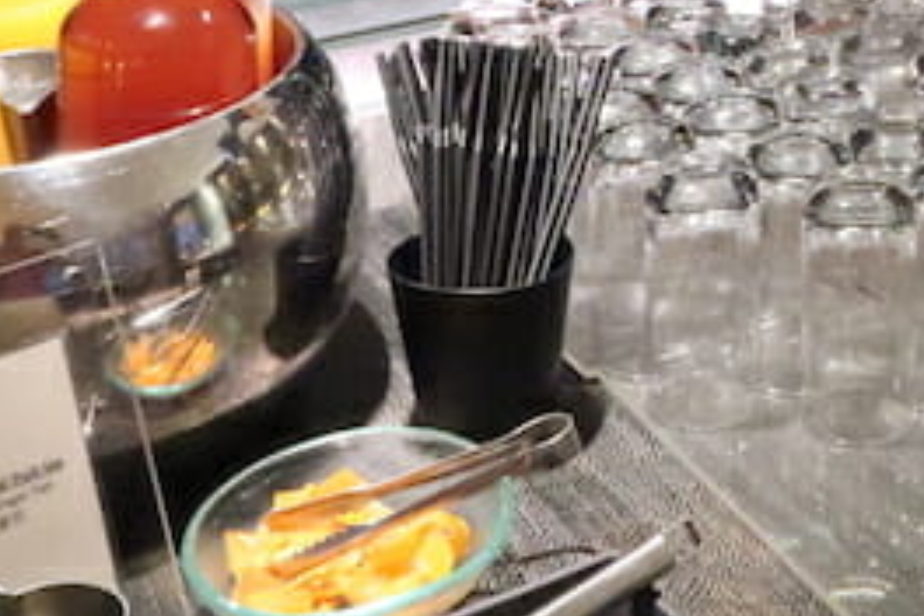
| the metal tongs near <421, 491> depth value | 1.50 metres. |
| pixel <498, 330> distance from lens | 1.62 metres. |
| pixel <460, 337> distance from lens | 1.62 metres. |
| camera range to pixel <274, 190> | 1.53 metres. |
| pixel <729, 439> depth | 1.66 metres. |
